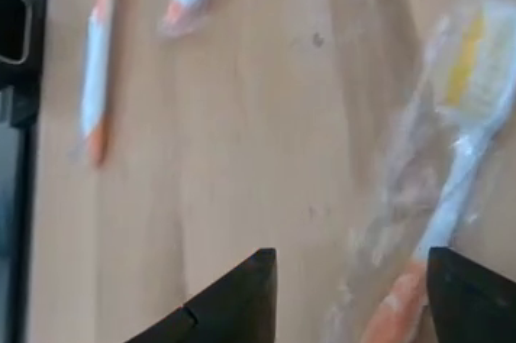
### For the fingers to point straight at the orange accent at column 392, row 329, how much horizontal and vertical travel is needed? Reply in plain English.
Before approaching the orange accent at column 392, row 329, the arm must first move 1.2 centimetres to the right and 2.0 centimetres down.

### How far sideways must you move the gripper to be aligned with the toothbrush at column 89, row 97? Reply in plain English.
In the left-right direction, the toothbrush at column 89, row 97 is displaced from the claw by 10.3 centimetres to the left.

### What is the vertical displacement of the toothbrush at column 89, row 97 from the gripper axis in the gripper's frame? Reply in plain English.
In the gripper frame, the vertical correction needed to align with the toothbrush at column 89, row 97 is 2.1 centimetres up.

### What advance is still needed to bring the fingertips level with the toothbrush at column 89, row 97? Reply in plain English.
The approach-axis offset between the TCP and the toothbrush at column 89, row 97 is 10.5 centimetres.

